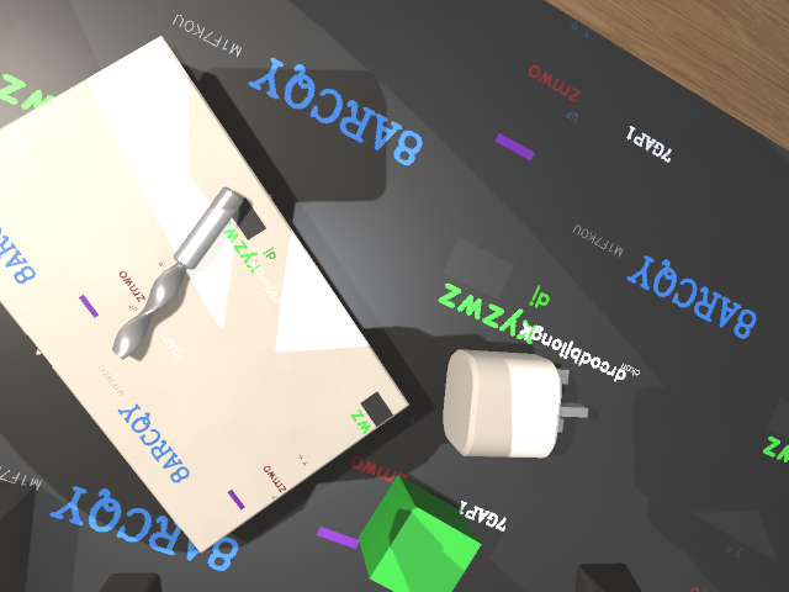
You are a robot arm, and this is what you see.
left or right from the jaws to the charger at (504,403) = right
sensor-to-charger at (504,403) distance (m) = 0.223
Image vertical correction to aim the jaws at the box at (232,326) = up
the drill bit at (176,271) left or right of hand = left
fingers to the box at (232,326) forward along the approach axis (m) = 0.113
